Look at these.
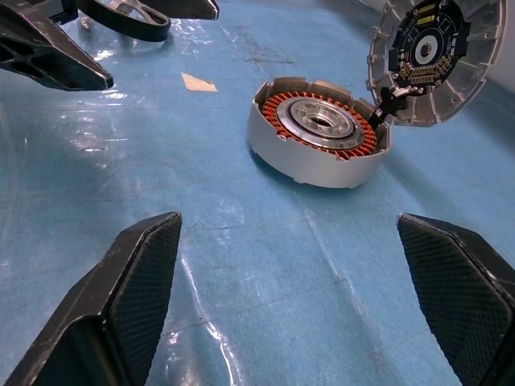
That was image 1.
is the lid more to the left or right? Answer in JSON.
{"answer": "right"}
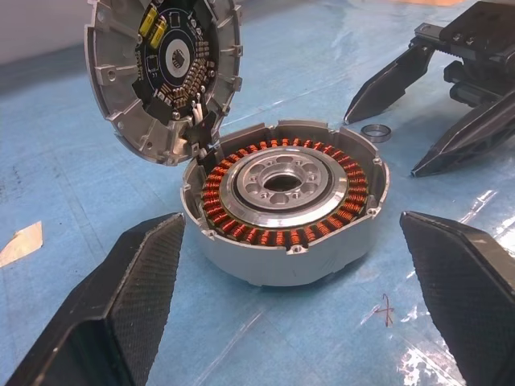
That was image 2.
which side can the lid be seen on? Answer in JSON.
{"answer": "left"}
